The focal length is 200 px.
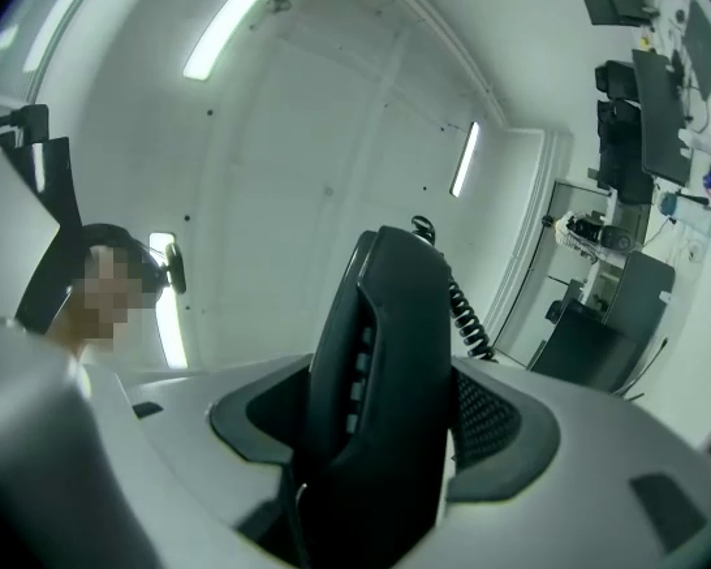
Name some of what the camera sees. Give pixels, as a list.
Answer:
- telephone (392, 313)

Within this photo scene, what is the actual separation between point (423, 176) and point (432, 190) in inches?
13.07

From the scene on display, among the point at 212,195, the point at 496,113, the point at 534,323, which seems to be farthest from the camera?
the point at 534,323

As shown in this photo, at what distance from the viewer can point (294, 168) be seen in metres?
1.855

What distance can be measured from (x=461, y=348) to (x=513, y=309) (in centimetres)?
134.0

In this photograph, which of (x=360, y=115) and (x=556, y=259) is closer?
(x=360, y=115)

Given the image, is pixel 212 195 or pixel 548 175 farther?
pixel 548 175

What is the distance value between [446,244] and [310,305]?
2792 millimetres

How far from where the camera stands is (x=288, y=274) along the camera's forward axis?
2.360m

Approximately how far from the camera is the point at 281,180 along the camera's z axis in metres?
1.853

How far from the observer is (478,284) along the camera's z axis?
11.225ft

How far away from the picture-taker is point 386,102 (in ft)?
6.121

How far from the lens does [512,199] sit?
2678 millimetres

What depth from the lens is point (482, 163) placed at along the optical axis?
3.003 metres

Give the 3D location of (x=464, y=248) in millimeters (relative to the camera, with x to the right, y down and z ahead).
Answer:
(2197, -718, 3569)

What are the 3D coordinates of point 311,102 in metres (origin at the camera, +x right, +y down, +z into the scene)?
(-0.514, -1.895, 1.570)

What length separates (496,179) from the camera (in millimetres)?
2817

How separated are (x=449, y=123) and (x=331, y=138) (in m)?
2.166
